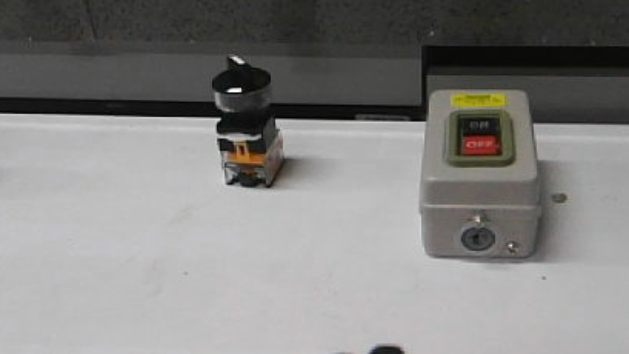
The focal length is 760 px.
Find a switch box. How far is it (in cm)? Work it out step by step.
Position in the image: (480, 180)
Edge pixels: (422, 173), (537, 173)
Span in the image = 537 - 422 = 115 px
Actual span ≈ 5.5 cm
Distance = focal length · actual span / span in the image = 760 · 5.5 / 115 = 36.3 cm
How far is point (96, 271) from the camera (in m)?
0.399
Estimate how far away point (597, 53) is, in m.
0.488
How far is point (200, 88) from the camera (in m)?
0.539
